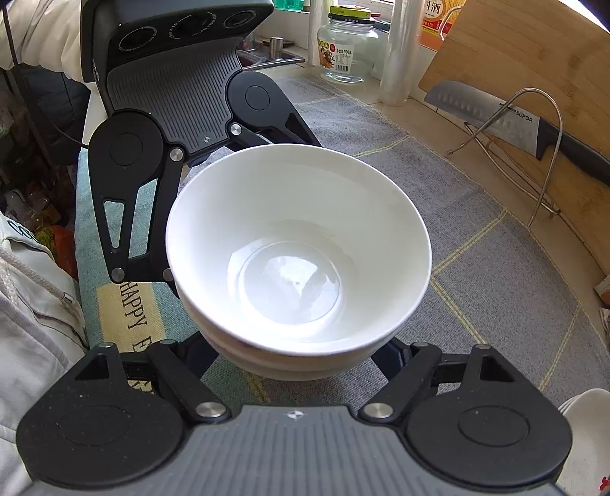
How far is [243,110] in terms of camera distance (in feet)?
0.497

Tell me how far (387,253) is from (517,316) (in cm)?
18.2

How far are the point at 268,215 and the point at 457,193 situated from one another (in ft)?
0.790

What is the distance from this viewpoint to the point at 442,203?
262 mm

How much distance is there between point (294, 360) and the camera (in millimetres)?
79

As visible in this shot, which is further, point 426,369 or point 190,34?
point 190,34

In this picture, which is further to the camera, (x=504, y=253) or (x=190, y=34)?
(x=504, y=253)

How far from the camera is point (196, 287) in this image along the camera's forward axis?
103mm

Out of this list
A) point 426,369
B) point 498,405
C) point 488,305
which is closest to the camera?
point 498,405

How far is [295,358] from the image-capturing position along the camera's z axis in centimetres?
7.7

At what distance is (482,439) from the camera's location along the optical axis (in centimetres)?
4.0

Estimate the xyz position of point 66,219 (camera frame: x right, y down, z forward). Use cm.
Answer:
(-137.4, -25.4, 127.8)

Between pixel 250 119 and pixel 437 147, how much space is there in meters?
0.289

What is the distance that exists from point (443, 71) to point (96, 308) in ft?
1.594

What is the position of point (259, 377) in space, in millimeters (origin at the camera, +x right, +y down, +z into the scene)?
(-23, 75, 173)

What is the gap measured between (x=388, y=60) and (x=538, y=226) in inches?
12.81

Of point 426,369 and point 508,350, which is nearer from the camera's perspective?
point 426,369

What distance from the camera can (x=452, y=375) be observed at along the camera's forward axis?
0.270 feet

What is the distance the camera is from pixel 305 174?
5.38 inches

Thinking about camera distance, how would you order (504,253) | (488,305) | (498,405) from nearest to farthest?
(498,405), (488,305), (504,253)

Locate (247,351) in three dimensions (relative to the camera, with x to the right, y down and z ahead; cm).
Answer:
(-1.4, 2.7, 8.0)

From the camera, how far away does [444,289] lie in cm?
20.9

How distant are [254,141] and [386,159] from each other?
0.201m
